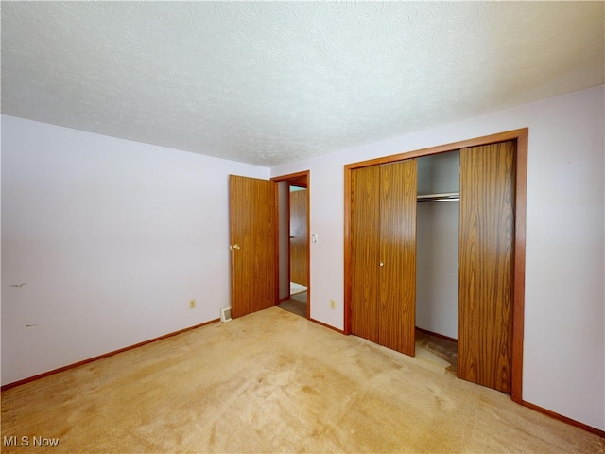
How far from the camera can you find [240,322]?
314cm

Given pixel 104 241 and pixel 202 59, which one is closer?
pixel 202 59

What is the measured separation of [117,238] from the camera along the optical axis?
240 cm

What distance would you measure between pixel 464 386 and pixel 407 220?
4.76ft

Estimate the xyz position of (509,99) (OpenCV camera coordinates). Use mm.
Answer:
(1434, -879, 1613)

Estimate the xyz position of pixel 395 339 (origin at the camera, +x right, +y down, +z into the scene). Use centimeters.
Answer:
(97, 116, 243)

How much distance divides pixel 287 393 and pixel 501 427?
1.44m

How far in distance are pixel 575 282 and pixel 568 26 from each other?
4.86 ft

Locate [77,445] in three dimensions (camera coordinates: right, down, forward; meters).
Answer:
(-1.36, 1.32, 1.41)

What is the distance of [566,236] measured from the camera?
1548 mm

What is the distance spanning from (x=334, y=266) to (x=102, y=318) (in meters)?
2.49

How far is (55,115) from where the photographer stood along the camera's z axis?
1.87 m

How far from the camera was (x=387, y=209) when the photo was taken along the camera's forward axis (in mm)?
2461

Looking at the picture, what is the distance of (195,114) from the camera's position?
1.86 m

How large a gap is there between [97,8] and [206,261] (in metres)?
2.61

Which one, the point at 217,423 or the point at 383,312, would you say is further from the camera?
the point at 383,312

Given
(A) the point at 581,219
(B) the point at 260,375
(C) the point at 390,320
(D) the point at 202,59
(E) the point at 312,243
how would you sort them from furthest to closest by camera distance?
1. (E) the point at 312,243
2. (C) the point at 390,320
3. (B) the point at 260,375
4. (A) the point at 581,219
5. (D) the point at 202,59

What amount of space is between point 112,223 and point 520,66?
3.40m

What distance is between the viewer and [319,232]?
306 cm

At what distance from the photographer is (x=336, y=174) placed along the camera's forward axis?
2.87 metres

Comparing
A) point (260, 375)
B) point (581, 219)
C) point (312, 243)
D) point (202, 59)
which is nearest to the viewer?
point (202, 59)

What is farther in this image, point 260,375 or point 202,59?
point 260,375

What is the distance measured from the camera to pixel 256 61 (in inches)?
47.9
